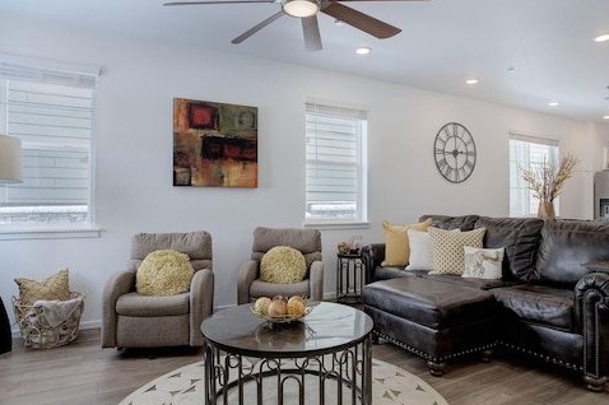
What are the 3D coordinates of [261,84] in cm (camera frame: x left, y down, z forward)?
(46, -129, 435)

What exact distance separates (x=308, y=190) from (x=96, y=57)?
2.47 m

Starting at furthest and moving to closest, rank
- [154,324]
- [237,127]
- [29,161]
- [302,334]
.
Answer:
[237,127]
[29,161]
[154,324]
[302,334]

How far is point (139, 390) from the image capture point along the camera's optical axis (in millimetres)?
2423

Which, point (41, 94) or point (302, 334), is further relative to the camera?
point (41, 94)

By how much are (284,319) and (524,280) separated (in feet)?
7.70

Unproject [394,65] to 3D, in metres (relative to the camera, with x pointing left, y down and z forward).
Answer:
(-1.04, -1.57, 4.47)

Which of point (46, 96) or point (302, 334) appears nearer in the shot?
point (302, 334)

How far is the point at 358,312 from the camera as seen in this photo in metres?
2.31

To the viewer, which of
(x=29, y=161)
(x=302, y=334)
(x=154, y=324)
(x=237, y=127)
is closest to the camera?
(x=302, y=334)

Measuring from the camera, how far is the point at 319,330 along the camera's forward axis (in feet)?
6.62

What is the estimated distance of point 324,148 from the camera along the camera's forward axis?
4731 millimetres

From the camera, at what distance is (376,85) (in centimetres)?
504

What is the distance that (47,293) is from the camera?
326 cm

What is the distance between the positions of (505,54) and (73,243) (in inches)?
182

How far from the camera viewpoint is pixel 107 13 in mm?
3339

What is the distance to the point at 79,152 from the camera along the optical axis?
144 inches

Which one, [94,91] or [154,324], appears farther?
[94,91]

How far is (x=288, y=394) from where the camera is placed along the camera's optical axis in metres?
2.28

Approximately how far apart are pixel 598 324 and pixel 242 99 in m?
3.62

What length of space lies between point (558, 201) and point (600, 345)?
5458 millimetres

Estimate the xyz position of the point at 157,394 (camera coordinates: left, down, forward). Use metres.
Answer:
(0.87, 1.14, 2.37)

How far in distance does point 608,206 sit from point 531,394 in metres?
6.15
